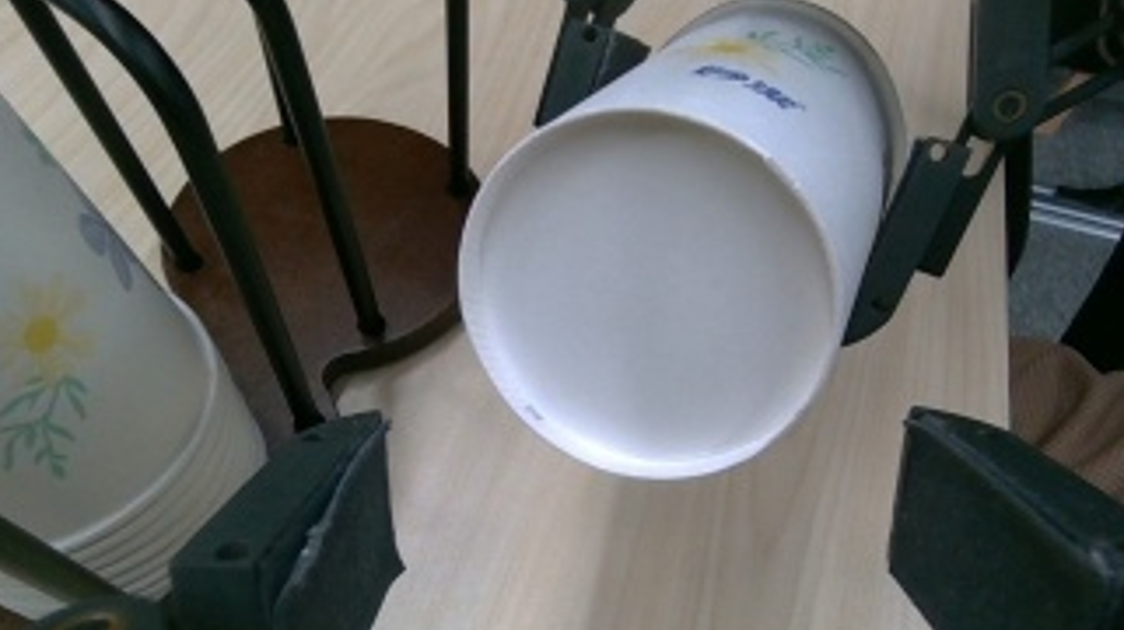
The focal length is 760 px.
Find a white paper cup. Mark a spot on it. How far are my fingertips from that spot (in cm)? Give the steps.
Where the fingertips would meet: at (640, 453), depth ≈ 11.2 cm
White paper cup: at (677, 218), depth ≈ 9.7 cm
Ahead = object depth − fingertip depth = 9.7 − 11.2 = -1.5 cm
Right of the fingertips ≈ 0.3 cm
Down from the fingertips ≈ -3.1 cm
Total distance = √(ahead² + right² + down²) = √((-1.5)² + 0.3² + (-3.1)²) = 3.5 cm
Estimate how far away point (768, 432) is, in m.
0.104
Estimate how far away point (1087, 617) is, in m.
0.065
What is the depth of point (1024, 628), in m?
0.074
